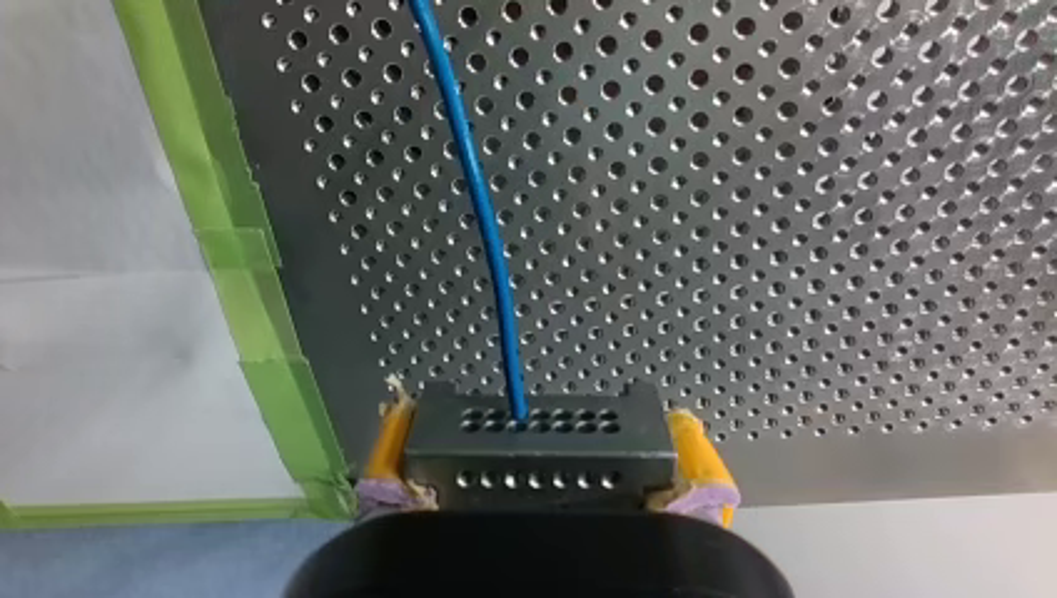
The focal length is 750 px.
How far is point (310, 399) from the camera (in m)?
0.480
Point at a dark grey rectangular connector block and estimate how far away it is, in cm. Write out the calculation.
Pixel: (584, 454)
Endpoints: (407, 446), (671, 446)
Size in the image = 671 - 407 = 264 px
Real size ≈ 4.4 cm
Distance = focal length · real size / size in the image = 750 · 4.4 / 264 = 12.5 cm
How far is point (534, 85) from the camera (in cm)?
35.1
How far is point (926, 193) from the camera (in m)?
0.374
